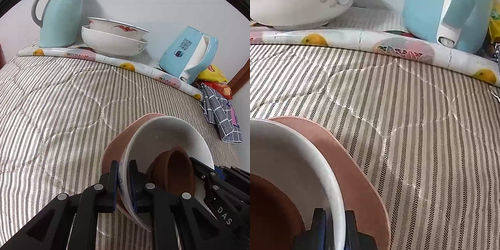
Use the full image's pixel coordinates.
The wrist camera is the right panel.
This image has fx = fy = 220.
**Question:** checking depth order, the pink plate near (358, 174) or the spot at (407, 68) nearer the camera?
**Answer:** The pink plate near (358, 174).

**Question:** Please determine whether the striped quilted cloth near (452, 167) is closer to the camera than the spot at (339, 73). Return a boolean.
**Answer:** True

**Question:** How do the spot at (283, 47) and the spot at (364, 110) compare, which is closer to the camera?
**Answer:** The spot at (364, 110).

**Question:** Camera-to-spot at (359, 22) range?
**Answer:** 35.6 centimeters.

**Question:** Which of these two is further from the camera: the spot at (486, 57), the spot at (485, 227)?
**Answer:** The spot at (486, 57).

